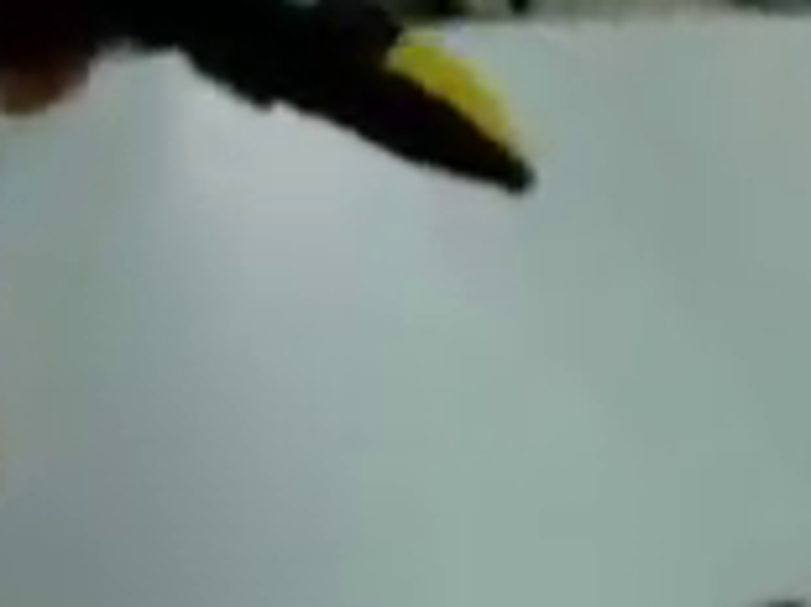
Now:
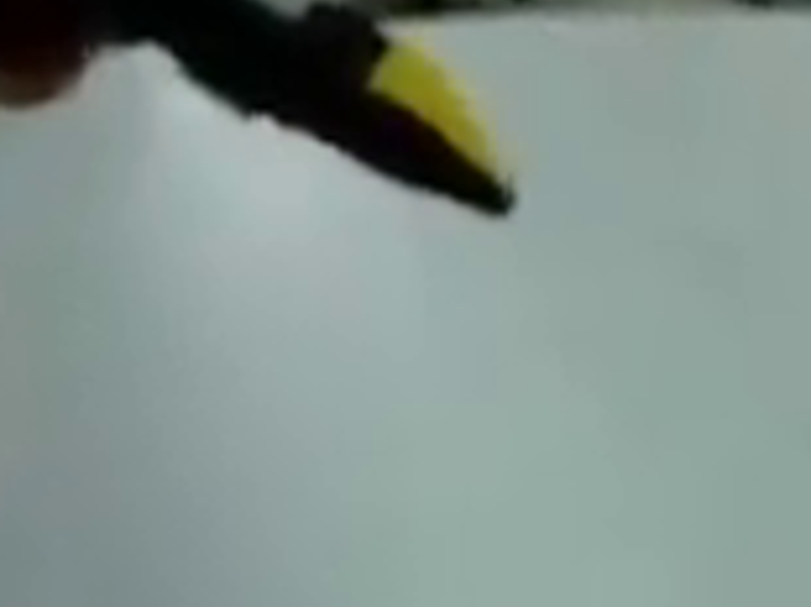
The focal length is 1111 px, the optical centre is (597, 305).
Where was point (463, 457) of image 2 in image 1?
[574, 433]
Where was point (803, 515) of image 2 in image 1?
out of view
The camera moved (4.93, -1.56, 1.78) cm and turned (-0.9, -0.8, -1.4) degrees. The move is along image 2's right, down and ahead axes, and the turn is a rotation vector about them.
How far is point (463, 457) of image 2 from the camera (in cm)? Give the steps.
Match in image 1: (574, 433)
Lens distortion: small
Without the rotation = (574, 433) rotated by (0.9, 0.8, 1.4) degrees = (587, 415)
Shift in x = 587 - 463 = 124 px
Pixels from centre = 587 - 597 = -10 px
Depth = (focal length × move right - pixels from centre × move ahead) / shift = (1111 × 4.93 - (-10) × 1.78) / 124 = (5477.23 - (-17.8)) / 124 = 5495.03 / 124 = 44.3 cm
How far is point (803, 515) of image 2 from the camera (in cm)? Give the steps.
Match in image 1: out of view, so can't triangulate
Estimated depth ≈ 42.9 cm
